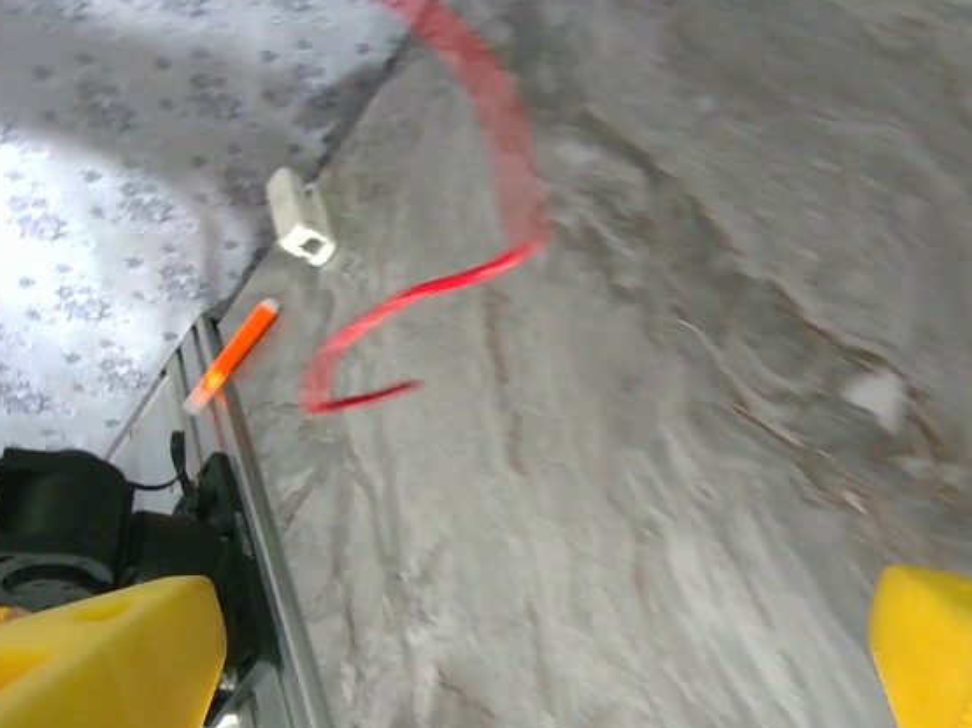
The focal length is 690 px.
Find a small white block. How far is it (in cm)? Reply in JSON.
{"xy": [300, 218], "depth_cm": 53.9}
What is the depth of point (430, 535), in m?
0.358
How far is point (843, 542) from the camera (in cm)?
22.7
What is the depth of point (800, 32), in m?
0.321
